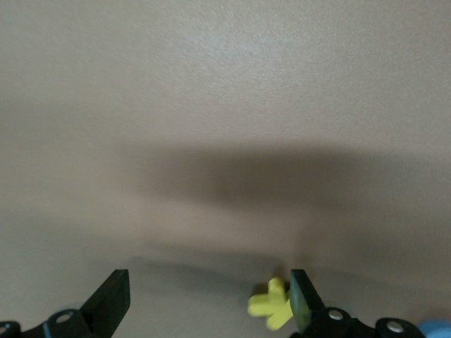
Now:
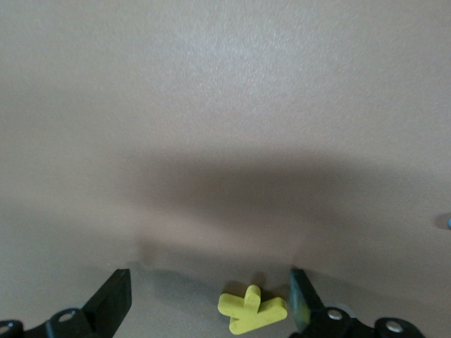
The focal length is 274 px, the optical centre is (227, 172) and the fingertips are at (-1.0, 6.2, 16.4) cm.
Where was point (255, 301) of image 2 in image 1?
[278, 293]
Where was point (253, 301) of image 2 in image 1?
[276, 293]
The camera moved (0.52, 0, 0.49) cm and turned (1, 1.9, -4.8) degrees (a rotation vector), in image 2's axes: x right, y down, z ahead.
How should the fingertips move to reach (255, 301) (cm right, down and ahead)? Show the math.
Match in image 1: (278, 293)
Lens distortion: small
With the camera's turn undone = (278, 293) rotated by (-1, -1.9, 4.8) degrees = (259, 302)
Parallax in x = 259 - 255 = 4 px, too small to triangulate
Estimated depth ≈ 14.5 cm
Right of the camera = (x - centre x) * depth / focal length = (255 - 227) * 14.5 / 274 = 1.5 cm
Down from the camera = (y - centre y) * depth / focal length = (301 - 172) * 14.5 / 274 = 6.8 cm
Offset = (right, down, depth) - fingertips = (1.5, 6.8, 14.5) - (-1.0, 6.2, 16.4) = (2.5, 0.6, -1.9) cm
If I closed now, would that point be between the fingertips? maybe
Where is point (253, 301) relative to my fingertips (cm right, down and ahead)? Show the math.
Match in image 1: (276, 293)
Lens distortion: small
With the camera's turn undone = (276, 293) rotated by (-1, -1.9, 4.8) degrees = (257, 301)
Parallax in x = 257 - 253 = 4 px, too small to triangulate
Estimated depth ≈ 14.5 cm
Right of the camera = (x - centre x) * depth / focal length = (253 - 227) * 14.5 / 274 = 1.4 cm
Down from the camera = (y - centre y) * depth / focal length = (301 - 172) * 14.5 / 274 = 6.8 cm
Offset = (right, down, depth) - fingertips = (1.4, 6.8, 14.5) - (-1.0, 6.2, 16.4) = (2.4, 0.6, -1.9) cm
If I closed now, would that point be between the fingertips? maybe
